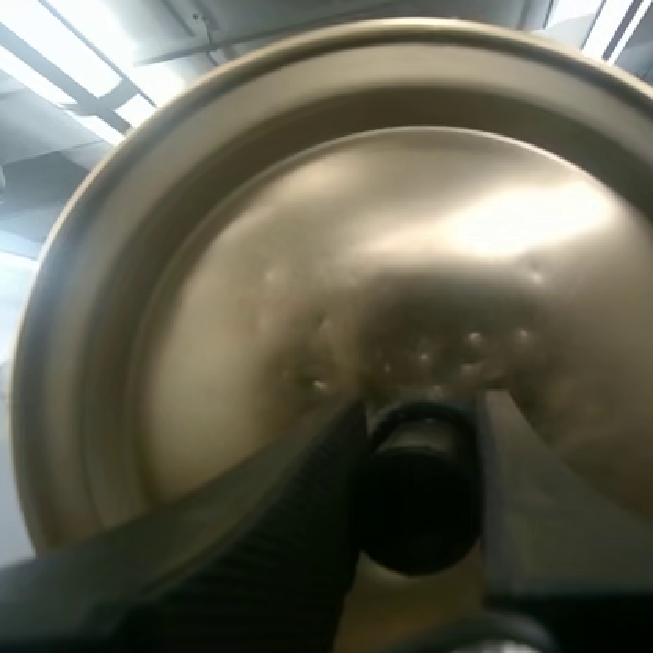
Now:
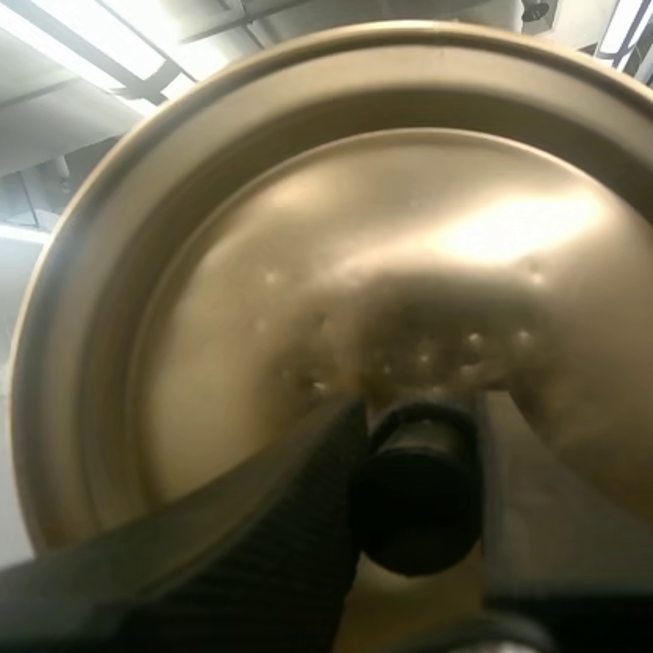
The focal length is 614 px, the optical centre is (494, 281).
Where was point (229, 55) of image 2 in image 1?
[188, 77]
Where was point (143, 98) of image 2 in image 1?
[95, 115]
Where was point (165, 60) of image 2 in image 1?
[122, 79]
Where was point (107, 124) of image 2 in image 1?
[53, 138]
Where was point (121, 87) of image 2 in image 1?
[73, 102]
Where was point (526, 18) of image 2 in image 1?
hidden
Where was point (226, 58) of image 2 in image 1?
[186, 83]
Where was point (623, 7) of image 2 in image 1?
hidden
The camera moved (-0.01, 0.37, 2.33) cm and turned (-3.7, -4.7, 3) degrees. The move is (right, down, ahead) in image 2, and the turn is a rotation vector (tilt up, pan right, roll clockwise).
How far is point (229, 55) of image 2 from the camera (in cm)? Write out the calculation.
Same point in image 1: (188, 77)
Lens distortion: small
With the camera's turn undone = (188, 77) rotated by (3.7, 4.7, -3) degrees = (232, 55)
Parallax in x = 232 - 229 = 3 px, too small to triangulate
Depth by eye: about 237.0 cm
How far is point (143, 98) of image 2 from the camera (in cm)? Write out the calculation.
Same point in image 1: (95, 115)
Lens distortion: small
With the camera's turn undone = (95, 115) rotated by (3.7, 4.7, -3) degrees = (148, 100)
Parallax in x = 148 - 143 = 5 px, too small to triangulate
Depth by eye: about 207.5 cm
